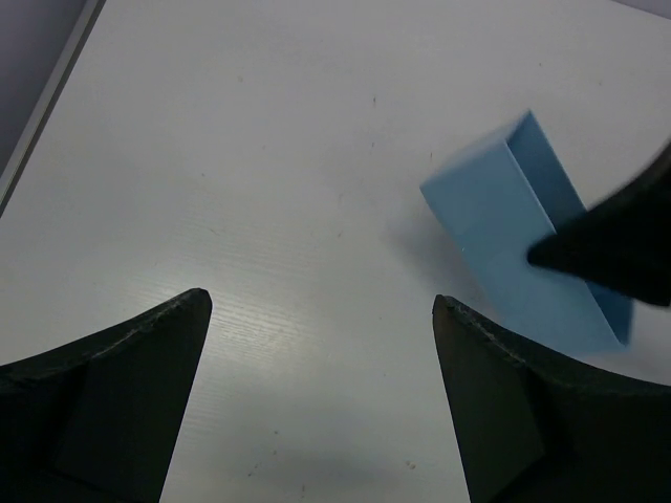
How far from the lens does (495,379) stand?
91 mm

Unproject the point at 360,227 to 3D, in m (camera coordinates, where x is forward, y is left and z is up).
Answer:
(0.399, -0.024, 0.027)

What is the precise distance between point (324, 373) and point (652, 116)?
50.7cm

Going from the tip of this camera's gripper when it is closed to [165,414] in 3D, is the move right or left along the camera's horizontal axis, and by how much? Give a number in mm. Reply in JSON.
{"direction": "left", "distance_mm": 42}

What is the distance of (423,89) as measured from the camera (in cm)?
45.6

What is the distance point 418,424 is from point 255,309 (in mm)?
175

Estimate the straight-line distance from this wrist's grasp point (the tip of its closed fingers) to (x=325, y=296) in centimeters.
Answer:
22.7

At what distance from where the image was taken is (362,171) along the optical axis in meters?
0.416

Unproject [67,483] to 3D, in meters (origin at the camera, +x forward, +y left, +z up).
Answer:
(0.076, 0.050, -0.042)

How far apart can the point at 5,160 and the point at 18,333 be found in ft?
0.544

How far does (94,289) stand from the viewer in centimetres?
34.5

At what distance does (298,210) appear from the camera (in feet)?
1.293

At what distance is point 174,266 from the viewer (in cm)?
36.1

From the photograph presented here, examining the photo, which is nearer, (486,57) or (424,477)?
(424,477)

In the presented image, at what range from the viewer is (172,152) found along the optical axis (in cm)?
38.9

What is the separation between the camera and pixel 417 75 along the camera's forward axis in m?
0.460

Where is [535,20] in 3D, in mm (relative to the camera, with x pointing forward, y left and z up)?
(514, -252, 297)

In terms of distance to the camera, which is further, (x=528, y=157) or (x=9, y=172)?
(x=9, y=172)

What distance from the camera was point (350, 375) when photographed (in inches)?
14.20

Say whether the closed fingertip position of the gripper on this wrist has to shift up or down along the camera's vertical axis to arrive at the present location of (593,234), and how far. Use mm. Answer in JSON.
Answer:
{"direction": "up", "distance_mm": 29}

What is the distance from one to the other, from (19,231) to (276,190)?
0.730ft

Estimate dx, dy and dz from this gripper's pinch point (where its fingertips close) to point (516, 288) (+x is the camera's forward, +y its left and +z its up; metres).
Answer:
(0.142, -0.135, -0.007)

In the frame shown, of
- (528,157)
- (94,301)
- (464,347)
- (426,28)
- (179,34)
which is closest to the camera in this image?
(464,347)

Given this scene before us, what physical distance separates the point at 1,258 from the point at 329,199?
0.938 feet

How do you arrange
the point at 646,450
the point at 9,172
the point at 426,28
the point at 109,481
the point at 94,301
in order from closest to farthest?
the point at 646,450 < the point at 109,481 < the point at 94,301 < the point at 9,172 < the point at 426,28

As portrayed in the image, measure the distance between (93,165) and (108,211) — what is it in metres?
0.048

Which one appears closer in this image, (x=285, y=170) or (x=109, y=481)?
(x=109, y=481)
